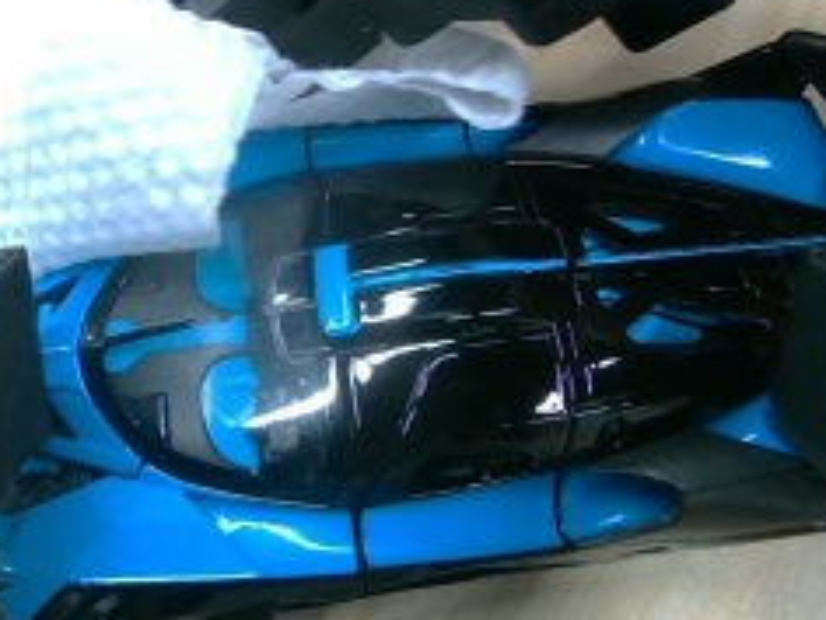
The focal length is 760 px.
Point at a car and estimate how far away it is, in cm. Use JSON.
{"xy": [428, 390], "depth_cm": 8.9}
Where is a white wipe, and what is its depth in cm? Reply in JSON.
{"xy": [89, 183], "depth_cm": 9.7}
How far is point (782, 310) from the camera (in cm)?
9.0
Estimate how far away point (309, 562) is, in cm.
8.6
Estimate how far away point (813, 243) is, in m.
0.09
